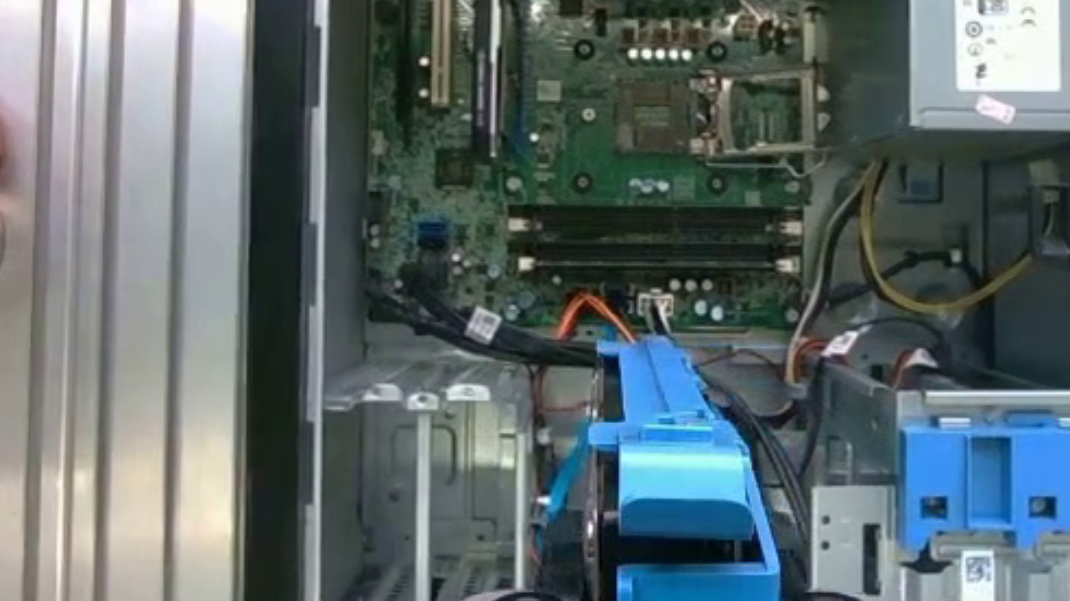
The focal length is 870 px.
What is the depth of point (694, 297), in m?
0.480
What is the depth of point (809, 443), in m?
0.414
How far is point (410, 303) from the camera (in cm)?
45.8
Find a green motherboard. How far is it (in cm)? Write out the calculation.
Position in the image: (596, 109)
Endpoints: (374, 106), (816, 118)
Apparent span = sqrt((816 - 374)^2 + (118 - 106)^2) = 442 px
True span: about 24.4 cm
Depth = focal length * true span / apparent span = 870 * 24.4 / 442 = 48.0 cm
